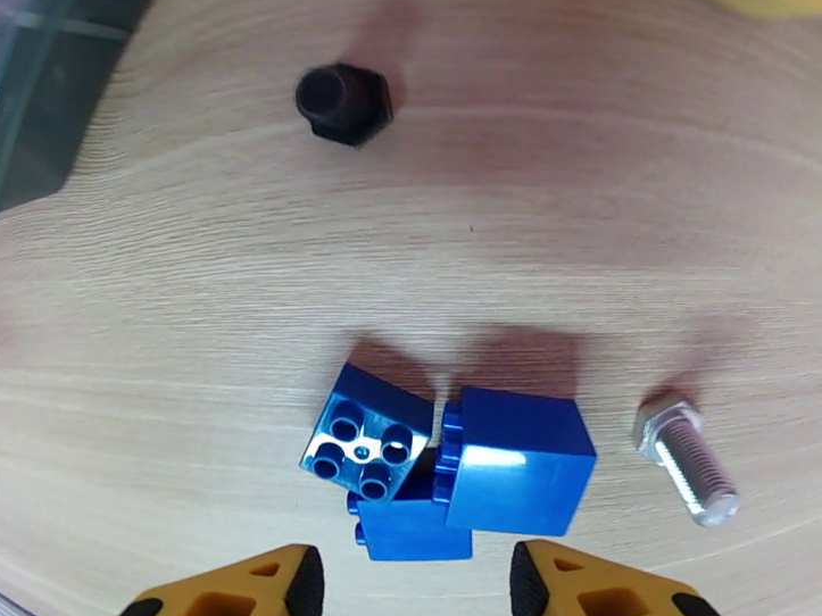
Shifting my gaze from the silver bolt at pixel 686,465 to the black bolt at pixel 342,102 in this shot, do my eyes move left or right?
left
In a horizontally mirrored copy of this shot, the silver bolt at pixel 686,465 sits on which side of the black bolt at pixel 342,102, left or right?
left
